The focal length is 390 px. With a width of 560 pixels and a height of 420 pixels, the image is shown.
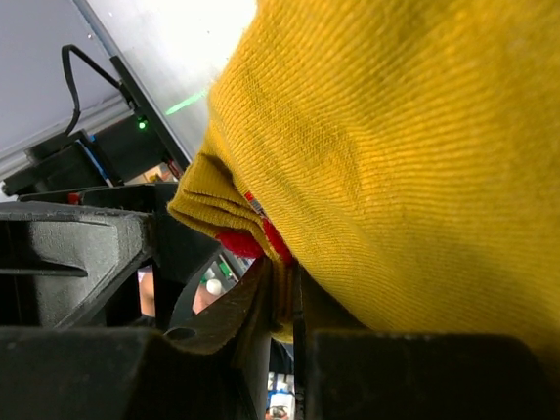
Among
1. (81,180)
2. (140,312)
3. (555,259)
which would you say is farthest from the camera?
(81,180)

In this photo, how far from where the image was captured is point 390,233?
0.252ft

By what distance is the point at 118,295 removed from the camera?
0.790 feet

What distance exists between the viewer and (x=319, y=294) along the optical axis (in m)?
0.10

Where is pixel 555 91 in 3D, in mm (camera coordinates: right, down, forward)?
(33, -14, 44)

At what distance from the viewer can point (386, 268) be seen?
0.09 m

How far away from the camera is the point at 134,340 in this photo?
0.113 ft

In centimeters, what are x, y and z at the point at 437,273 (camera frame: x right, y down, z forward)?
(3.1, 1.2, 7.3)

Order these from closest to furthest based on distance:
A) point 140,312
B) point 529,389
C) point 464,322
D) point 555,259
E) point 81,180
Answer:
point 529,389 < point 555,259 < point 464,322 < point 140,312 < point 81,180

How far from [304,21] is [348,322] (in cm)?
6.2

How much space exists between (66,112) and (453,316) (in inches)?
32.20

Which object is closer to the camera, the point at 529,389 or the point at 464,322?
the point at 529,389

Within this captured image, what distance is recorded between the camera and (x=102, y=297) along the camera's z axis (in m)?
0.14

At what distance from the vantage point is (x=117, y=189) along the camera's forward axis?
219 millimetres

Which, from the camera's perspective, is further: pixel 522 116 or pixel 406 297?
pixel 406 297

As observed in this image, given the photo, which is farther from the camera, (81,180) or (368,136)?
(81,180)

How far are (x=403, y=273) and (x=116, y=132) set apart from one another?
0.41m

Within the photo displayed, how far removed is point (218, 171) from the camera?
0.449 feet

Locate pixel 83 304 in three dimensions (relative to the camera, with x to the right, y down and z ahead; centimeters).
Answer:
(-7.3, 3.5, 14.6)

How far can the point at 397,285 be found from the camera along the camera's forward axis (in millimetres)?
86

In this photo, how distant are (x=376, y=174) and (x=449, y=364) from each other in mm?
47

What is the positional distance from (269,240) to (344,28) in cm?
8.1

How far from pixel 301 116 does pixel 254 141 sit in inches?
0.77
